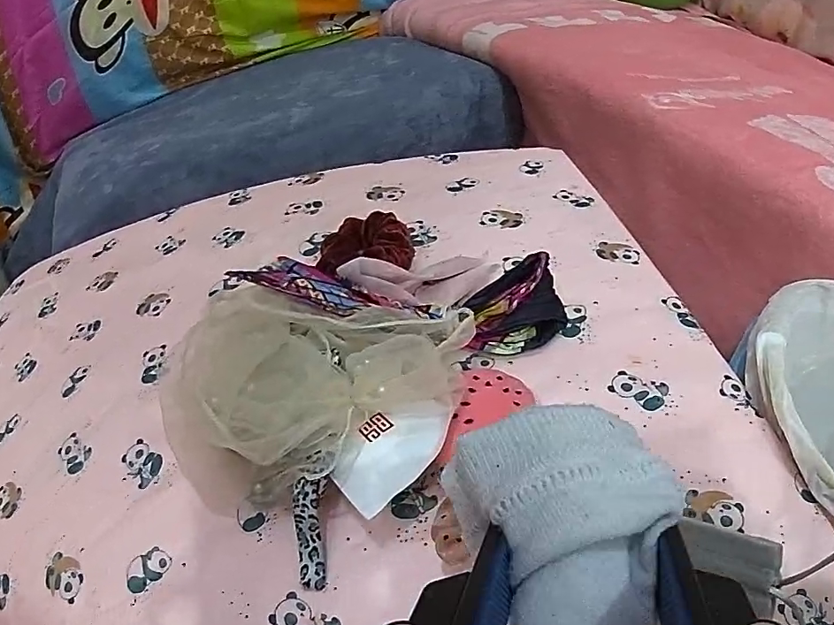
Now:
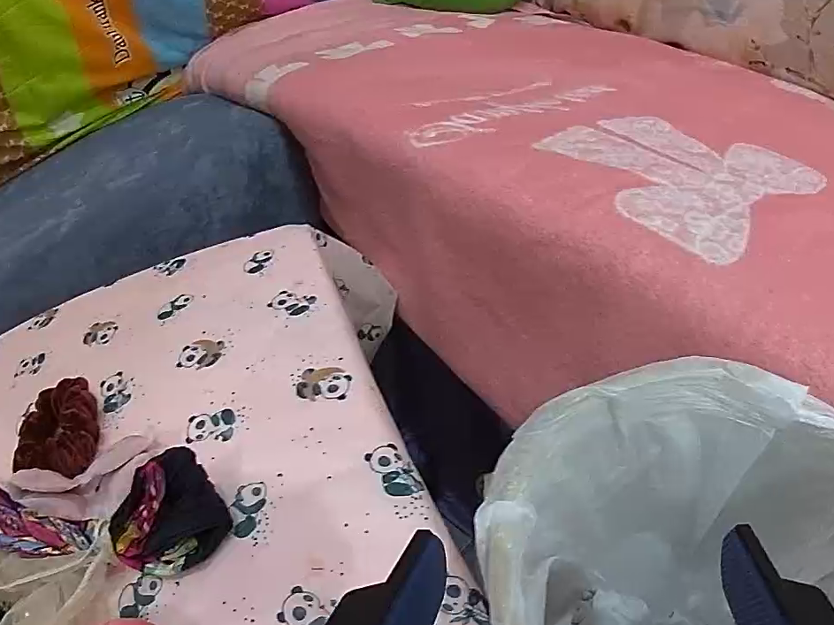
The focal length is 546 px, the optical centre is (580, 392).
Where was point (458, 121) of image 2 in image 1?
[683, 94]
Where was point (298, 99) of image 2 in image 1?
[527, 53]
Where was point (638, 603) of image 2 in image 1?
hidden
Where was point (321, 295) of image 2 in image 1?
[597, 198]
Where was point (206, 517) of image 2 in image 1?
[553, 312]
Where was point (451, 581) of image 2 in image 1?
[732, 381]
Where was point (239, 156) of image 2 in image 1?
[464, 91]
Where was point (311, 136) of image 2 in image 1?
[540, 86]
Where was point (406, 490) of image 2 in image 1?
[694, 325]
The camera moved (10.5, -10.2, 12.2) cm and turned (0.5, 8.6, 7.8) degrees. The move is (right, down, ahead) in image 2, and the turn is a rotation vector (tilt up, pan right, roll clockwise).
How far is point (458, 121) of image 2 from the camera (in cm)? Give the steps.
In image 1: (683, 94)
Lens distortion: too large to triangulate
Depth by eye ≈ 47.4 cm
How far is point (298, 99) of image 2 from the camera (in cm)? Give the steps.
In image 1: (527, 53)
Lens distortion: too large to triangulate
Depth by eye ≈ 54.5 cm
